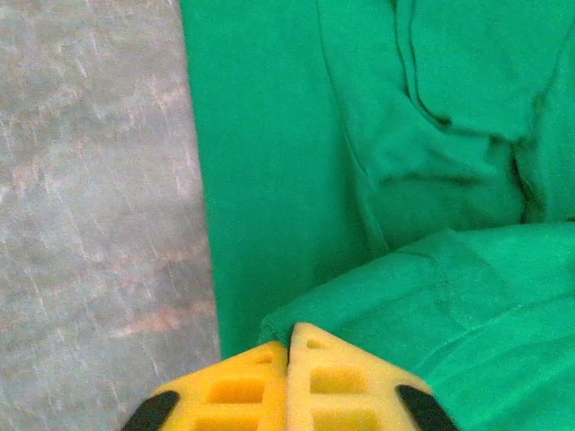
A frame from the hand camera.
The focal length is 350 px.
(1) I'd like the distance from the camera to point [301, 118]. Measure in millimeters. Answer in JSON.
Solution: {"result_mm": 185}
(2) Camera-to-point [249, 298] range? Measure in millimeters. Answer in JSON.
Solution: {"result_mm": 180}
(3) How far off is point [558, 215] from whoever took this picture? Measure in millimeters. Answer in JSON.
Solution: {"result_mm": 206}
